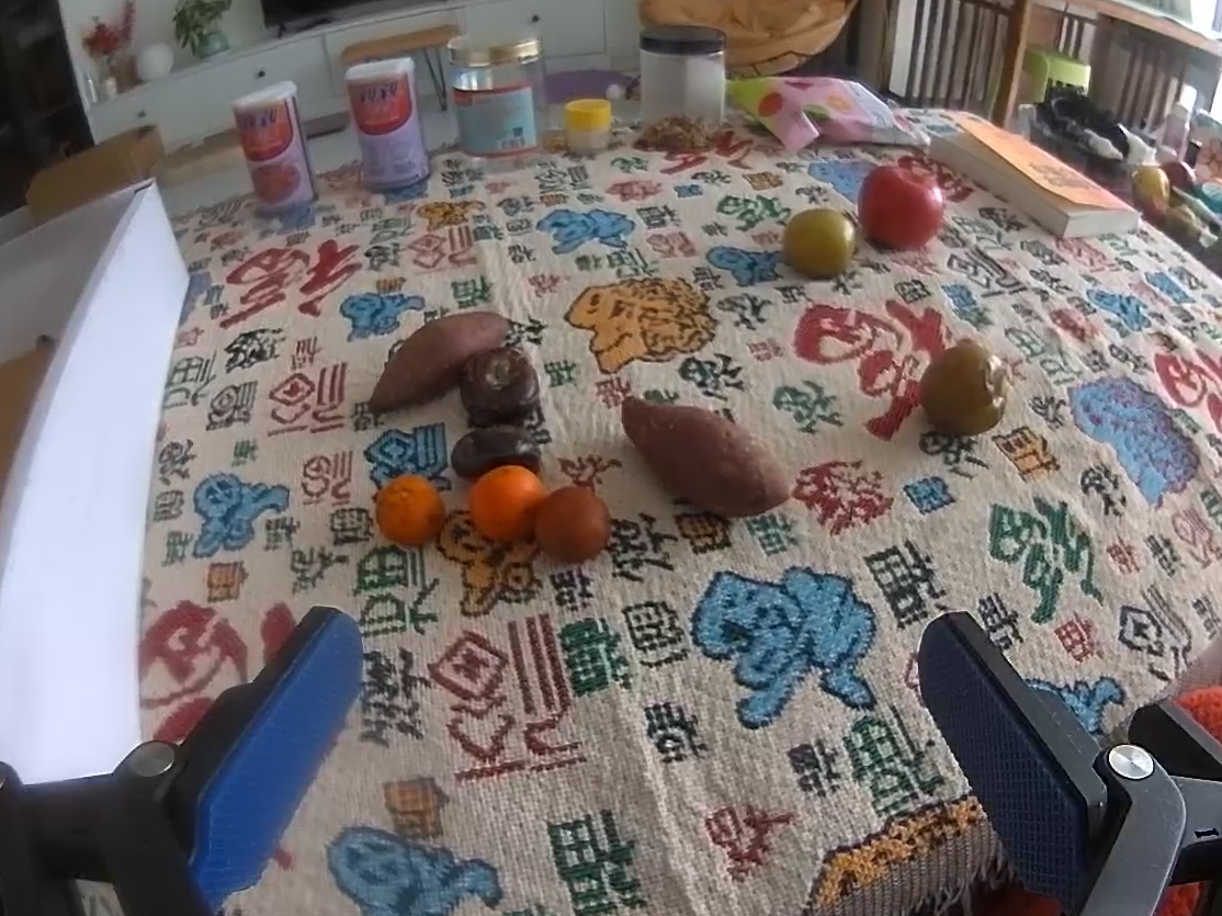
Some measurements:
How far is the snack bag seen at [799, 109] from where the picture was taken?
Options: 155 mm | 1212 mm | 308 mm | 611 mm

611 mm

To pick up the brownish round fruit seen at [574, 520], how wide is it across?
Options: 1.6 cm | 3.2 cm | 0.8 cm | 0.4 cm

3.2 cm

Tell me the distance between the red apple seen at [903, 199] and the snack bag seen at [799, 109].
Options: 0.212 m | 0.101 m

0.212 m

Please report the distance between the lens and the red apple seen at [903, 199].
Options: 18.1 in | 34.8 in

18.1 in

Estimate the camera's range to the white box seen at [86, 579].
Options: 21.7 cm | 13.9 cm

21.7 cm

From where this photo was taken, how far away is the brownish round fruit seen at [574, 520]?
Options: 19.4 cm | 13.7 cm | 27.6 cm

27.6 cm

